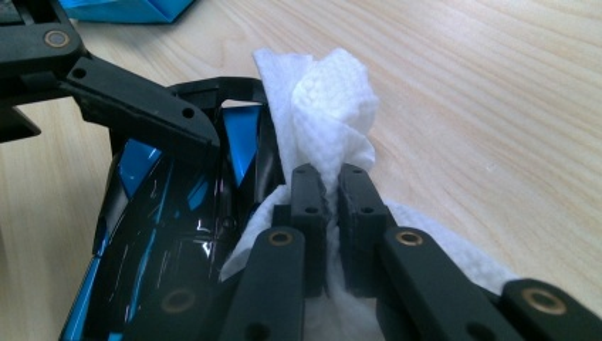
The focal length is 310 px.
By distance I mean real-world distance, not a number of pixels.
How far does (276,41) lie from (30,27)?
4.61 inches

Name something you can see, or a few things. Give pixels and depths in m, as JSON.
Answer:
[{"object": "white wipe", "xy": [330, 107], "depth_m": 0.089}]

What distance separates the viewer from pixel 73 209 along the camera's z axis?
14.7cm

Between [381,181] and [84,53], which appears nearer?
[84,53]

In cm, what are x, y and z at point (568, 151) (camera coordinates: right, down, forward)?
(9.4, -0.7, 10.7)

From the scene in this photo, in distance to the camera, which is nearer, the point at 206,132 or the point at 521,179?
the point at 206,132

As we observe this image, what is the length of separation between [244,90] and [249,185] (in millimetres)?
35

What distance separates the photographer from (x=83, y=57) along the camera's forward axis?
0.261 feet

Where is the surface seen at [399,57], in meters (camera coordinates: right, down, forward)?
(0.047, -0.054, 0.147)

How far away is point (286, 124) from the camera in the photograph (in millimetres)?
93

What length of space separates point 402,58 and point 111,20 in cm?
20.4

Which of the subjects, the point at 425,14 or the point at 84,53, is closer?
the point at 84,53

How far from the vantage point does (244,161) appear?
94mm

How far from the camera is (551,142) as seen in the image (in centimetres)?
11.0

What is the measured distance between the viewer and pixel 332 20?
0.172m

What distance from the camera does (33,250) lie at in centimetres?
13.9

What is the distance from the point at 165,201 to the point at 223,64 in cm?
10.4

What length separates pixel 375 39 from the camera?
15.7cm
